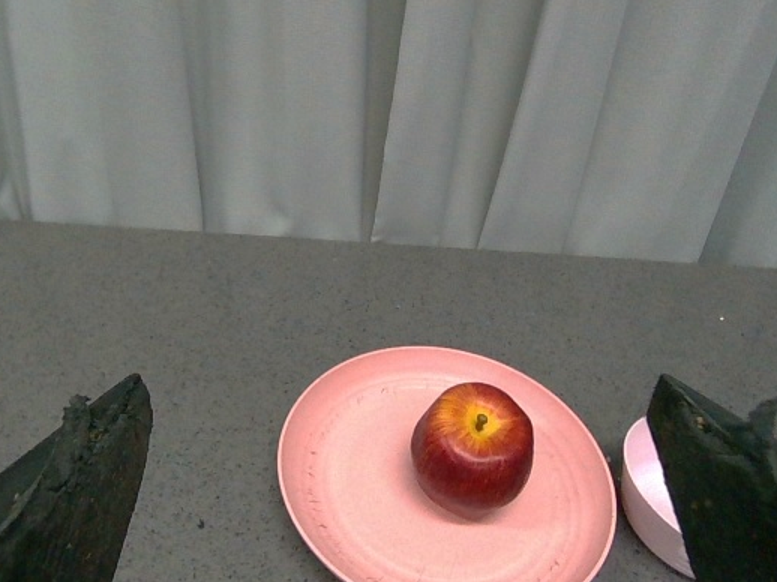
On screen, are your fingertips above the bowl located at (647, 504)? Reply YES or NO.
YES

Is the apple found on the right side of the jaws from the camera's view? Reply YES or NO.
YES

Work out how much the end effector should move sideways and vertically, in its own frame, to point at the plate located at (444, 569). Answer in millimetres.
Right: 56 mm, then down: 269 mm

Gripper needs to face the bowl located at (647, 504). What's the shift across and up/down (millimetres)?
Right: 182 mm, then down: 236 mm

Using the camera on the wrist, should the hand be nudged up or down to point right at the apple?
Down

